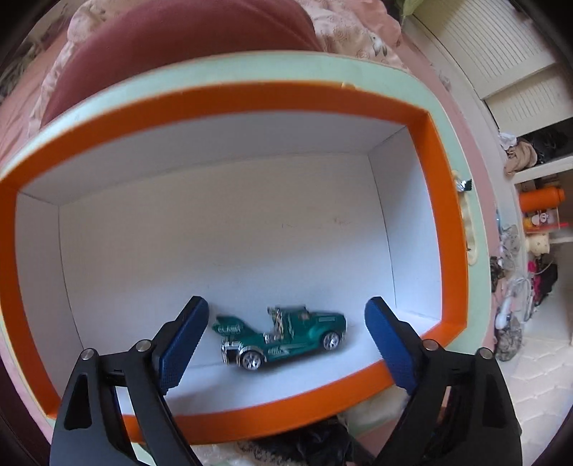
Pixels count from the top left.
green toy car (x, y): (283,335)
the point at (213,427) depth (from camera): 2.8 inches
